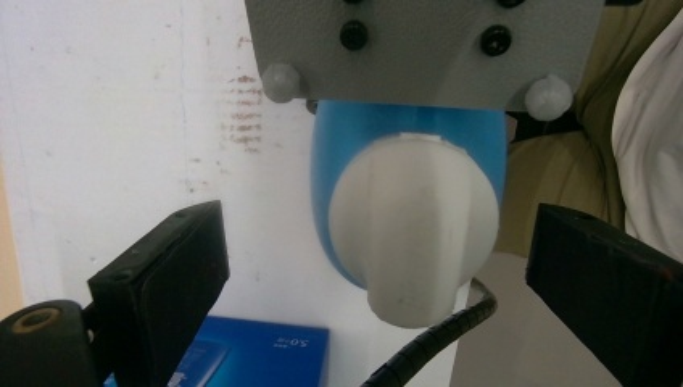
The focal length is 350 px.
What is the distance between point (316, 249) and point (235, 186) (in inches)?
4.08

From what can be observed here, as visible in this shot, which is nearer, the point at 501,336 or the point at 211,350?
the point at 211,350

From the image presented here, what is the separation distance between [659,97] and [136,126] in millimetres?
522

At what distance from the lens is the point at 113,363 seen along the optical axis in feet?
0.211

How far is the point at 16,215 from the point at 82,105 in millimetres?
152

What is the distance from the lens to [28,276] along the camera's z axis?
1.304 ft

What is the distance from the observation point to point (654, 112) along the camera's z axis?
34.9 cm

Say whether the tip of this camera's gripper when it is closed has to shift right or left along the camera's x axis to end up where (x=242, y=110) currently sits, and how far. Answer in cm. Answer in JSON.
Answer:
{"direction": "left", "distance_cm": 10.4}

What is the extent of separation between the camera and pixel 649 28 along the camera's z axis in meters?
0.361

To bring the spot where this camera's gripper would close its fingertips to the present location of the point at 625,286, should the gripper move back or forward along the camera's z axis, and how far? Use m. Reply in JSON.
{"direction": "back", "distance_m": 0.047}

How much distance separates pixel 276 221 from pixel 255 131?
0.092m

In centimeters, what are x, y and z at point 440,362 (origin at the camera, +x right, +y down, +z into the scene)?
(10.8, 18.4, 38.2)

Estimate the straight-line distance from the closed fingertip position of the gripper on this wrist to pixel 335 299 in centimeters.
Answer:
28.2

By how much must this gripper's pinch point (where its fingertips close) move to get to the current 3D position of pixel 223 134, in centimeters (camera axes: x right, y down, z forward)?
(-12.5, -6.5, 22.7)

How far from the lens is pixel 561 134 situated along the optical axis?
441 millimetres

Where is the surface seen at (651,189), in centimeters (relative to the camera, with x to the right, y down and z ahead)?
(31.6, -0.5, 35.4)

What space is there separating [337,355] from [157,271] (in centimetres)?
36.8

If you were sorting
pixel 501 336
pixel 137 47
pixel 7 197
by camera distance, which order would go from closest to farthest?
1. pixel 137 47
2. pixel 7 197
3. pixel 501 336

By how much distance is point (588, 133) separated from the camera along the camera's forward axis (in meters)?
0.417

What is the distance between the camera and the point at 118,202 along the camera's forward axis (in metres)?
0.367

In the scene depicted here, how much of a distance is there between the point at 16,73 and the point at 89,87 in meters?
0.073

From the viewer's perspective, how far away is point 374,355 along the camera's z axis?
38.9 centimetres

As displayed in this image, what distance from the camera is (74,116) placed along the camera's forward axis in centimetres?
34.8

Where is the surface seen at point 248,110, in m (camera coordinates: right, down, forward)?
(-0.089, -0.080, 0.333)

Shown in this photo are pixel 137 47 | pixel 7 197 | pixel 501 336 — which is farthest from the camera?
pixel 501 336

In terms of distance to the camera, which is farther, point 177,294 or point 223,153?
point 223,153

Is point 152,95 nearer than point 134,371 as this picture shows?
No
